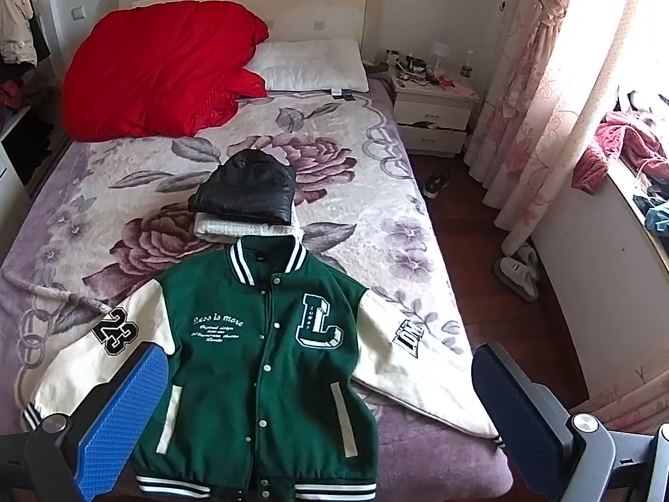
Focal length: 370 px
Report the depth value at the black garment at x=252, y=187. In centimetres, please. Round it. 93
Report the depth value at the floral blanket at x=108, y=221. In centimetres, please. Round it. 99
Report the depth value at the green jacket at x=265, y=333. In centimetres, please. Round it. 78
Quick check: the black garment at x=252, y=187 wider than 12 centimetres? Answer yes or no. yes
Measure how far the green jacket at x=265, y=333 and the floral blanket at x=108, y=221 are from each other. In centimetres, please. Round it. 62
